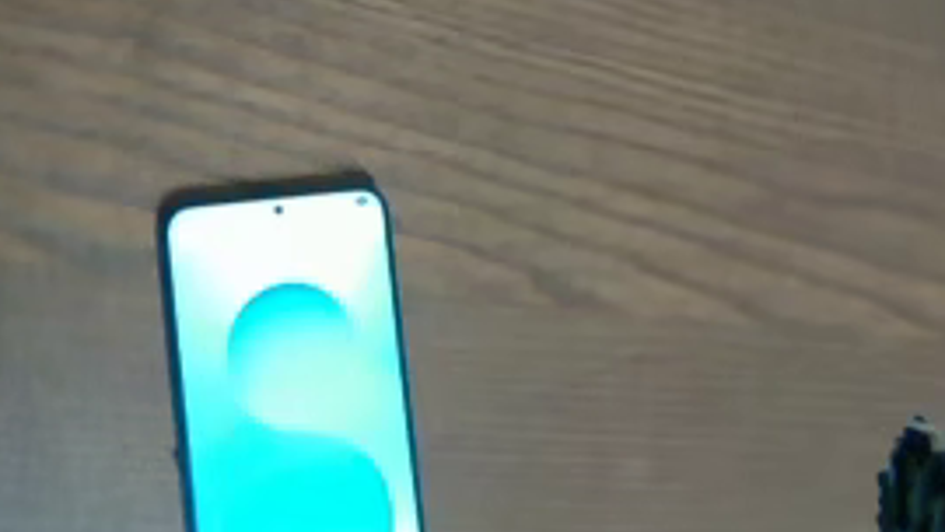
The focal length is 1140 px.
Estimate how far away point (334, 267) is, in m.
0.361
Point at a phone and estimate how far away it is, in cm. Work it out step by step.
Location: (288, 358)
Edges: (185, 465), (411, 441)
Size in pixels = sqrt((411 - 185)**2 + (465 - 441)**2) = 227 px
Actual size ~ 7.3 cm
Distance from the camera = focal length * actual size / size in pixels = 1140 * 7.3 / 227 = 36.7 cm
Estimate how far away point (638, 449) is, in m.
0.409
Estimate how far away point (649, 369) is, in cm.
41.6
